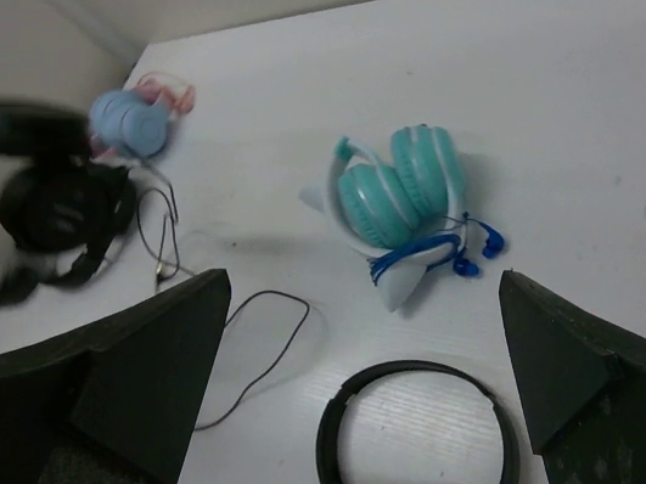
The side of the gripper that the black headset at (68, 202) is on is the left.
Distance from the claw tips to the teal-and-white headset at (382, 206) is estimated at 27 centimetres.
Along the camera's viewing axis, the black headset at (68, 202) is 34 centimetres out.
